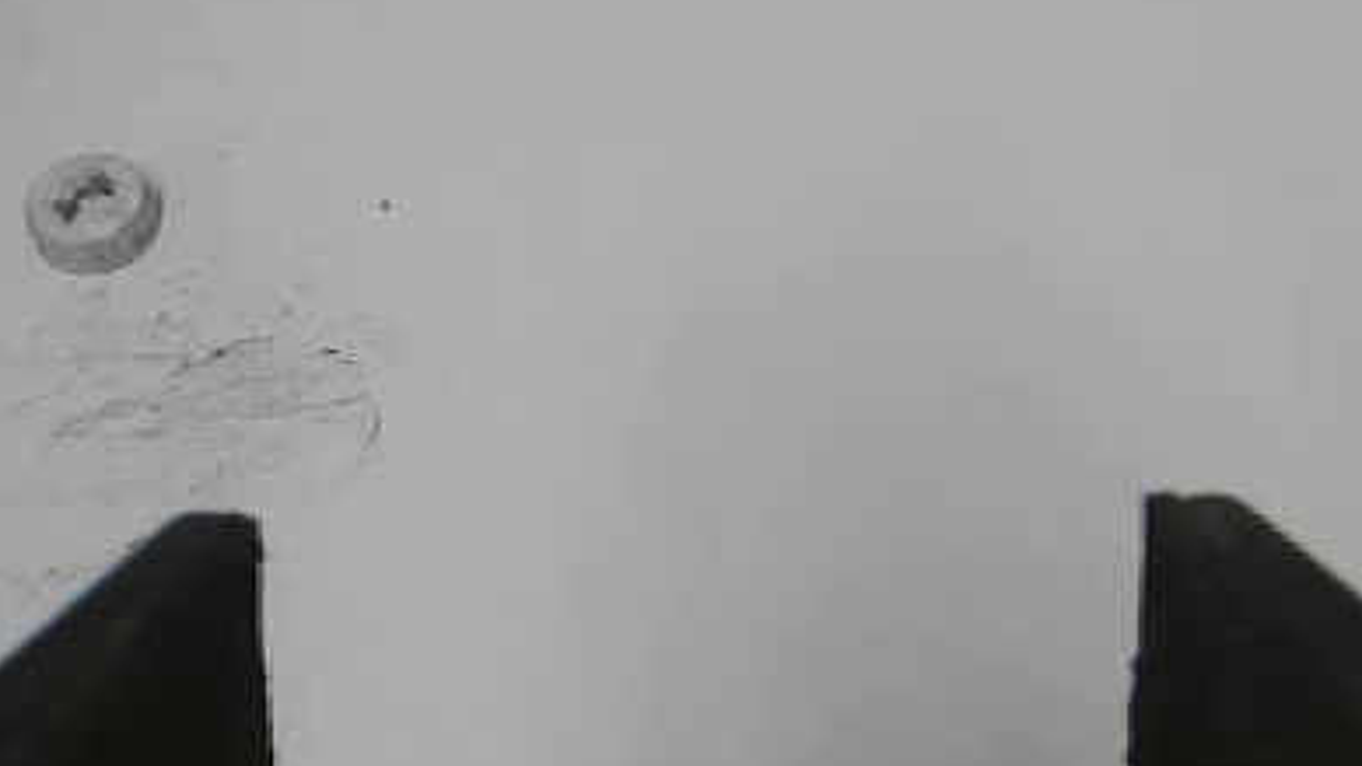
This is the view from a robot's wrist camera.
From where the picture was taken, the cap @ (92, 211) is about 42 cm away.
